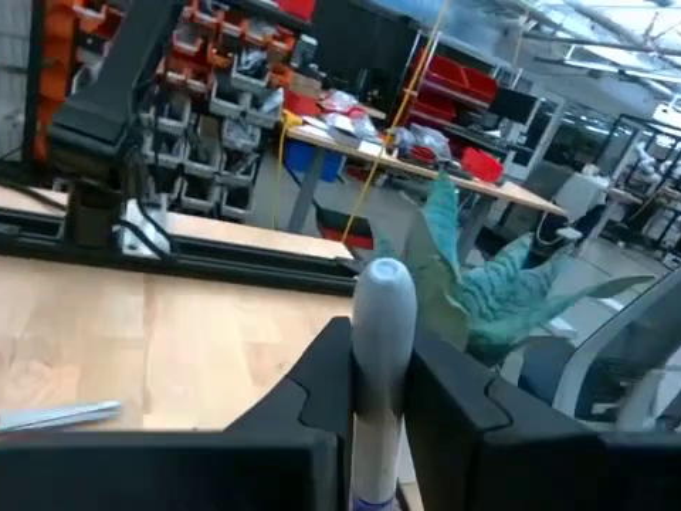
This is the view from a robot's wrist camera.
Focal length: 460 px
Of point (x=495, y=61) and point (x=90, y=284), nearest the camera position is point (x=90, y=284).
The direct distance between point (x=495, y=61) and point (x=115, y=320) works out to 547 centimeters.
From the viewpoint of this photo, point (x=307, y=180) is 249 centimeters away.
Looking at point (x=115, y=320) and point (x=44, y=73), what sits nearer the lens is point (x=115, y=320).
